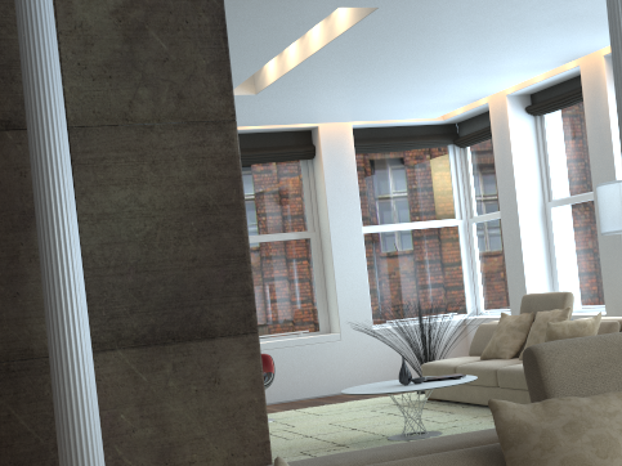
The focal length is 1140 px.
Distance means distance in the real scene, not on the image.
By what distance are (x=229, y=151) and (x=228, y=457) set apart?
1.43 metres

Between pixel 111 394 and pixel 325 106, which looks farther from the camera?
pixel 325 106

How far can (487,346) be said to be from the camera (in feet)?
33.7

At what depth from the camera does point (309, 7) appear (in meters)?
7.46

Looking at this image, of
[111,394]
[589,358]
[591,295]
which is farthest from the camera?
[591,295]

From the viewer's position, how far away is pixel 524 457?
2.97m

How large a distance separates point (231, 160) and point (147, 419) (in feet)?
4.12

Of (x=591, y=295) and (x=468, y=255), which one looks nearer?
(x=591, y=295)

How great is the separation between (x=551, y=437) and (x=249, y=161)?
9.97 meters

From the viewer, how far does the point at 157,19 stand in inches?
211

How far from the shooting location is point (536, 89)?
11.7 meters

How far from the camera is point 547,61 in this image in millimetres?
10122

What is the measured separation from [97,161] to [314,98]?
5893mm

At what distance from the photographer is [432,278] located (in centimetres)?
1346

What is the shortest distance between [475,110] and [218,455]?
812 cm

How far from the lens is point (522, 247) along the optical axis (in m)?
11.8

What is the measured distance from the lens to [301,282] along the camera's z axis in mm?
12956

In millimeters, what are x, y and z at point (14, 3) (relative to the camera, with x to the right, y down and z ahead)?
(-1291, -1004, 5174)

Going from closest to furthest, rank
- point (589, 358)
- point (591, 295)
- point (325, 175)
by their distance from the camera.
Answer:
point (589, 358) < point (591, 295) < point (325, 175)

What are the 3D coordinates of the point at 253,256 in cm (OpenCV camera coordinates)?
(-64, 27, 1280)

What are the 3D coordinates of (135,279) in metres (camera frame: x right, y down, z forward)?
(-0.79, 0.21, 5.24)

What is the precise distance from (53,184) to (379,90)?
6.34 m
